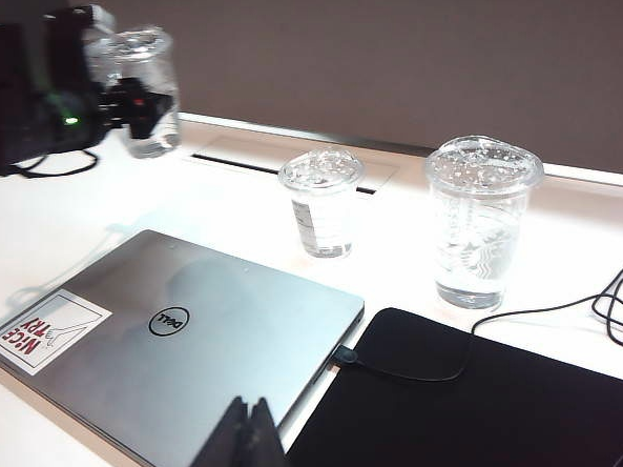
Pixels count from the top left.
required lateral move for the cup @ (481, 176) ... Right.
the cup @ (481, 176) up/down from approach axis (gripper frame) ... Down: 8.7 centimetres.
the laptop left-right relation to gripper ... Left.
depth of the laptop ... 46.7 centimetres.
